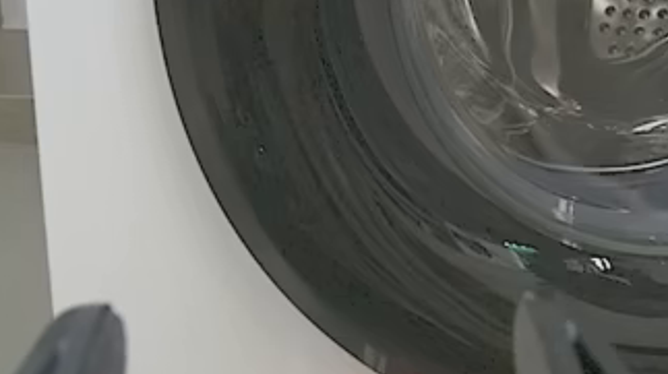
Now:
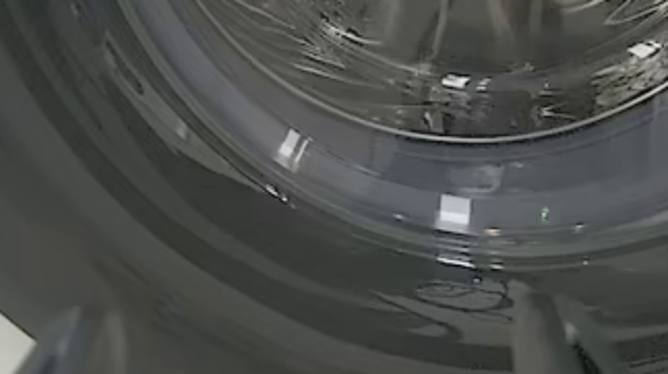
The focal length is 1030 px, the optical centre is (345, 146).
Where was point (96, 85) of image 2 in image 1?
[386, 123]
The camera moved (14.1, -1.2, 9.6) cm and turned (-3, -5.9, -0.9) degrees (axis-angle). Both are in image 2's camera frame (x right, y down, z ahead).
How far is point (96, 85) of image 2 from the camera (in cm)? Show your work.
In image 1: (386, 123)
Lens distortion: small
With the camera's turn undone = (386, 123) rotated by (3, 5.9, 0.9) degrees = (494, 70)
Shift in x = 494 - 96 = 398 px
Pixels from centre = 494 - 345 = 149 px
Depth = (focal length * move right - pixels from centre * move ahead) / shift = (1030 * 14.1 - 149 * 9.6) / 398 = (14523 - 1430.4) / 398 = 13092.6 / 398 = 32.9 cm
